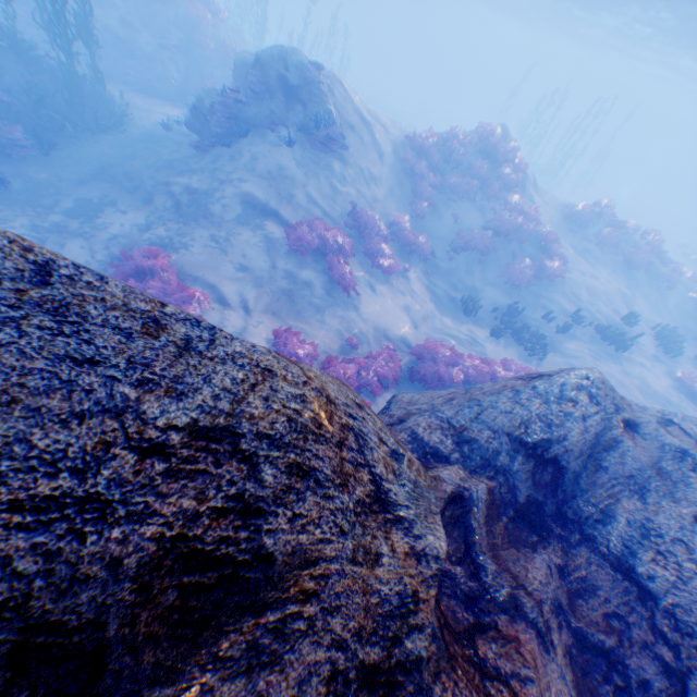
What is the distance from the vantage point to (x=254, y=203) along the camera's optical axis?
1198cm

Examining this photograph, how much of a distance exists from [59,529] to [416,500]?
2.14 meters

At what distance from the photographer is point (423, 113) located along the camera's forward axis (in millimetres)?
45812

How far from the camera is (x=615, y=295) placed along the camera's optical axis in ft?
56.2

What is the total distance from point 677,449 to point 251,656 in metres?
7.22

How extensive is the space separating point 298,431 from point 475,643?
239cm

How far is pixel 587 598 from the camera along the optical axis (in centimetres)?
397

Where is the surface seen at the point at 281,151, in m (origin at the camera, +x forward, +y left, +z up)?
(12.98, 2.49, 7.32)

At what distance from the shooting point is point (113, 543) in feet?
4.12

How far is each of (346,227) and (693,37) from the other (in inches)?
1386

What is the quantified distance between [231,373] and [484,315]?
1479cm

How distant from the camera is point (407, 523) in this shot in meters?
2.33

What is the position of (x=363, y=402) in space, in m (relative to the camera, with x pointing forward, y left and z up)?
(3.17, -0.13, -0.49)

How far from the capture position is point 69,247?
35.0ft

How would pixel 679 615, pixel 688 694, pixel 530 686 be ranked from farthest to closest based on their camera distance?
pixel 679 615 → pixel 688 694 → pixel 530 686

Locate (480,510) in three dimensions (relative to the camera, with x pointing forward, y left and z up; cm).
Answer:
(395, -150, -183)

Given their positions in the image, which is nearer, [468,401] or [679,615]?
[679,615]

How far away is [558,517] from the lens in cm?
464

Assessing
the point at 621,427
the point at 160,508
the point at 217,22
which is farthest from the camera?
the point at 217,22

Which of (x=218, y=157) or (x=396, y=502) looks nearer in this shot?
(x=396, y=502)

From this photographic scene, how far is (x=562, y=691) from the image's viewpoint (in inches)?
120

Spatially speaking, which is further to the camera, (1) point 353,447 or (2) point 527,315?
(2) point 527,315

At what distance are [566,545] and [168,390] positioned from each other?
5096 millimetres
